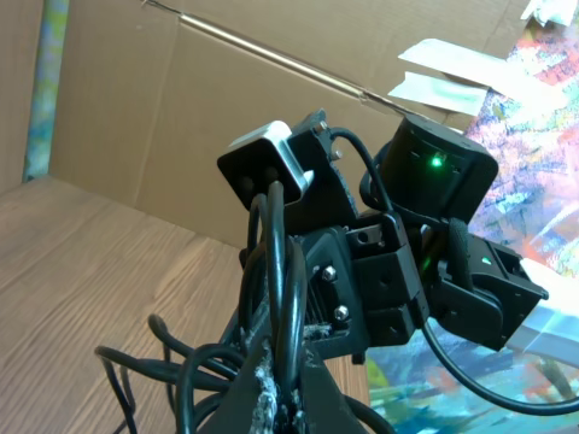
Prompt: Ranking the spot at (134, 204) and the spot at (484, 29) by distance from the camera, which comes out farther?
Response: spot at (134, 204)

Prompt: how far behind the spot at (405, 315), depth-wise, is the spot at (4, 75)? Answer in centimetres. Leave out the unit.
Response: 47.7

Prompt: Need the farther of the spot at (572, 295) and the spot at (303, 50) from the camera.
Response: spot at (303, 50)

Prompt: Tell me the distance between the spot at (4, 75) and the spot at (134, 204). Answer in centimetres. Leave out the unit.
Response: 35.0

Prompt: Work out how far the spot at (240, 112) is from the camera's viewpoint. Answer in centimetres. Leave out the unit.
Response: 80.4

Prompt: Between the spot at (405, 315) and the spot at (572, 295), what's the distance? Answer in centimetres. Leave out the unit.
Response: 16.0

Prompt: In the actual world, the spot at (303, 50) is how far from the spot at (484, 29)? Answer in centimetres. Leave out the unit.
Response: 33.0

